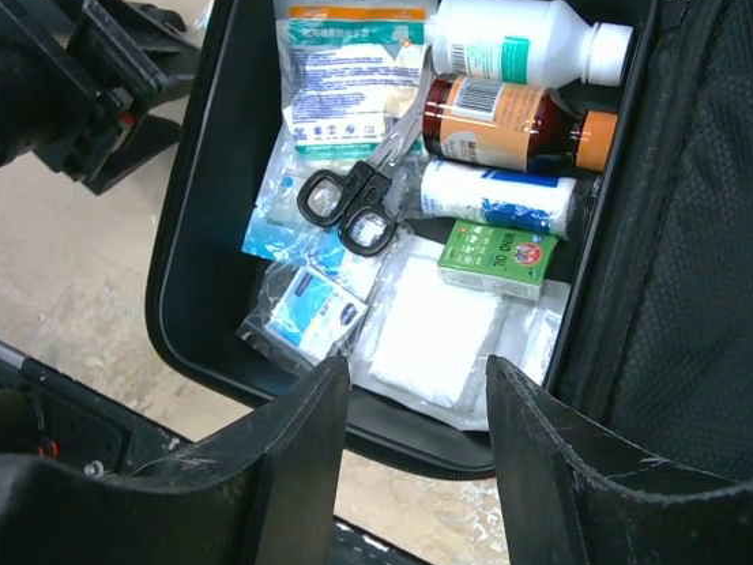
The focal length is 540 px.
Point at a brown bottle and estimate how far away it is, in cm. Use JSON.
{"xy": [488, 123], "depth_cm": 27.1}
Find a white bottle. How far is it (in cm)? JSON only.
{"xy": [488, 37], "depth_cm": 27.3}
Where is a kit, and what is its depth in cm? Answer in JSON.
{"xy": [700, 259], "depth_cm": 20.5}
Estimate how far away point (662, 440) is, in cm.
20.9
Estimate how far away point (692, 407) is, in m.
0.209
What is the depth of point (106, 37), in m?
0.269
